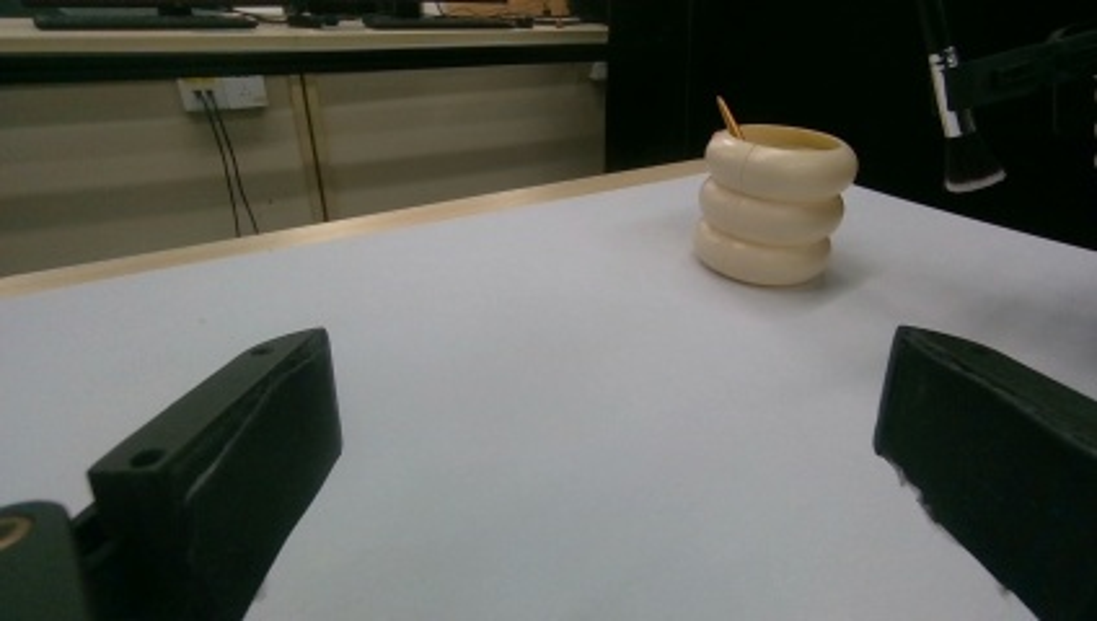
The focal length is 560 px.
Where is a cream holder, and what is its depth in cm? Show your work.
Position in the image: (782, 169)
Endpoints: (699, 193), (842, 217)
Apparent size = √((842 - 699)² + (217 - 193)²) = 145 px
Actual size ≈ 9.9 cm
Depth = focal length · actual size / apparent size = 560 · 9.9 / 145 = 38.2 cm
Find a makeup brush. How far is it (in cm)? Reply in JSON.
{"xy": [974, 169], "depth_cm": 29.9}
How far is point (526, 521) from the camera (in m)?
0.22
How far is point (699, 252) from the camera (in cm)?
43.2
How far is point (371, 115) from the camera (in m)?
1.50
